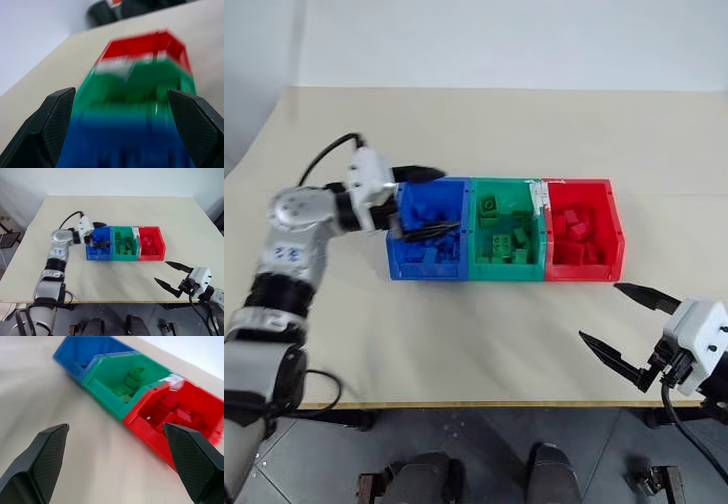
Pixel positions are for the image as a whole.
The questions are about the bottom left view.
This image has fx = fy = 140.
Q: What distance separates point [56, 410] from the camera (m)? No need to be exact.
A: Looks like 0.25 m.
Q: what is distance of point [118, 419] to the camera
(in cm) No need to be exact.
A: The depth is 26 cm.
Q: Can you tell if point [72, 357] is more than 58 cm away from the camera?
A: no
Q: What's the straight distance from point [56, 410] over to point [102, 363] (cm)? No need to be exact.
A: The distance is about 13 cm.
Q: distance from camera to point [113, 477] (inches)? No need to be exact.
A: That's 7 in.
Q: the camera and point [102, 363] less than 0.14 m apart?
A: no
